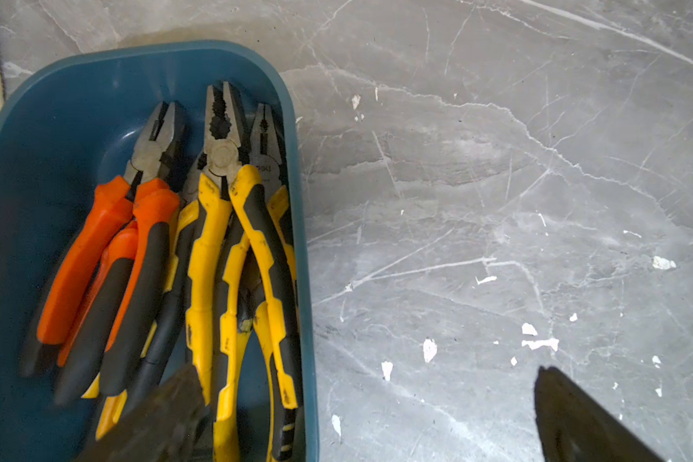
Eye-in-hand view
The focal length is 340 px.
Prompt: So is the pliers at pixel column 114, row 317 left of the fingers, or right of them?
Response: Left

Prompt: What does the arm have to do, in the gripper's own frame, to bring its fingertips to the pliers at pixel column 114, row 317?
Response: Left: 5.2 inches; down: 1.9 inches; forward: 2.8 inches

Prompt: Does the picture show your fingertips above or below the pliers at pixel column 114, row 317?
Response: Below

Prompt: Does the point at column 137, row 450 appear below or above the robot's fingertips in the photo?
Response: Below

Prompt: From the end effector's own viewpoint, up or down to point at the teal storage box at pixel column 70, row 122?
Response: Up

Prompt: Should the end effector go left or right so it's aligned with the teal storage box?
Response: Left

